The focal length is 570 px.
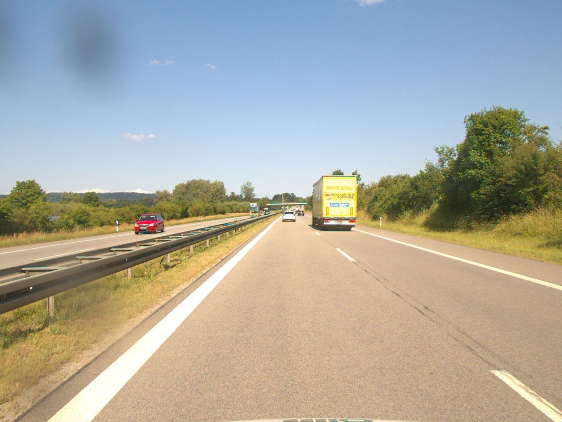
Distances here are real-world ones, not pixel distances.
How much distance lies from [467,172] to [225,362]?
3269cm

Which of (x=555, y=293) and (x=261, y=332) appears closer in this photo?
(x=261, y=332)

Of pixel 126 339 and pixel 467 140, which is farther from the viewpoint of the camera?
pixel 467 140

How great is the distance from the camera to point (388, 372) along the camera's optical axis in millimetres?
5351

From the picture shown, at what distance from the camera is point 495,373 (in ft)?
17.6

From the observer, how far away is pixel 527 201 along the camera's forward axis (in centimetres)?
3127

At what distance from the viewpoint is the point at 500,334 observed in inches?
277

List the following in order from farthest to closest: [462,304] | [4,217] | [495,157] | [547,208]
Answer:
[4,217] → [495,157] → [547,208] → [462,304]

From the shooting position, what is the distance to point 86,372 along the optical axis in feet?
17.5

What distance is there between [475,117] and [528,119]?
325 centimetres

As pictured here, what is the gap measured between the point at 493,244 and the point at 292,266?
43.5ft

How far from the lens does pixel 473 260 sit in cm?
1716

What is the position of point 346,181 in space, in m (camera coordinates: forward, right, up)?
(41.58, 4.82, 2.05)

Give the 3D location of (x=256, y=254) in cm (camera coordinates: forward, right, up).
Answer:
(1951, -82, -141)

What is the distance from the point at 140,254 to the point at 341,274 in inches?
182

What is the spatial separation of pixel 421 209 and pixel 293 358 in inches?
1975

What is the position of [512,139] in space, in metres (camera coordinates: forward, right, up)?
(35.19, 14.55, 4.31)

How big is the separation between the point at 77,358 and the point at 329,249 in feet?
54.3

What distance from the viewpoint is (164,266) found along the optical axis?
14503mm

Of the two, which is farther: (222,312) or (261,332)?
(222,312)

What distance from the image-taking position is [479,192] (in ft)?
116

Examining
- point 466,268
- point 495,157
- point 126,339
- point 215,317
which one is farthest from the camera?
point 495,157

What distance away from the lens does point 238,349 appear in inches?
245
